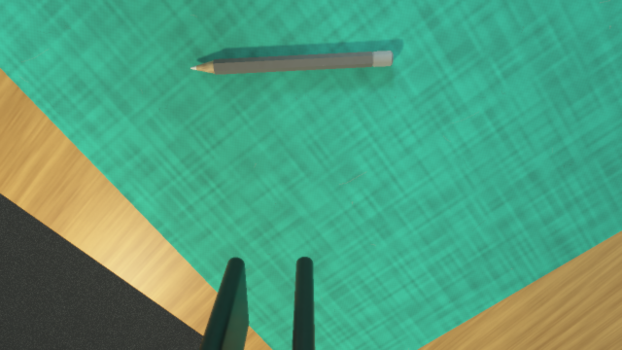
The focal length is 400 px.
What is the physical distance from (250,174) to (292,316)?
0.11 metres

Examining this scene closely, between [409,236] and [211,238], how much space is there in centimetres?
13.5

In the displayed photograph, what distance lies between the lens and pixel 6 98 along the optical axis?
24.4 cm

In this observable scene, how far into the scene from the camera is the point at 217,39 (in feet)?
0.77

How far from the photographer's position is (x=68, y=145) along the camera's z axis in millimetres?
254

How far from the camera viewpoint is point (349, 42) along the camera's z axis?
236 millimetres

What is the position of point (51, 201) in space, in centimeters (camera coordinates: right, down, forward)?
(-17.0, 1.8, 26.6)

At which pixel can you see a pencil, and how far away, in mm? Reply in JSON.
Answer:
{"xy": [297, 62], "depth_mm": 232}

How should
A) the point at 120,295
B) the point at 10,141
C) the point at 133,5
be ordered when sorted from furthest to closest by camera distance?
the point at 120,295 → the point at 10,141 → the point at 133,5

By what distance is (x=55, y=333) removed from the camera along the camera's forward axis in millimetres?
1307

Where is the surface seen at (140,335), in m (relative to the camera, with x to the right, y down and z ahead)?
(-0.554, 0.522, 1.314)

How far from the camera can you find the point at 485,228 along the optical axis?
0.905ft

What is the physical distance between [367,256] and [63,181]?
20.7 cm

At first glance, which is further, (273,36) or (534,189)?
(534,189)

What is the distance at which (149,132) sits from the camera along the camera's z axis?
25.1 cm

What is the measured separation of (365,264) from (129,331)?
1278mm

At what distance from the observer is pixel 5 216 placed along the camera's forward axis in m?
1.18

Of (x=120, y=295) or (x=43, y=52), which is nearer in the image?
(x=43, y=52)
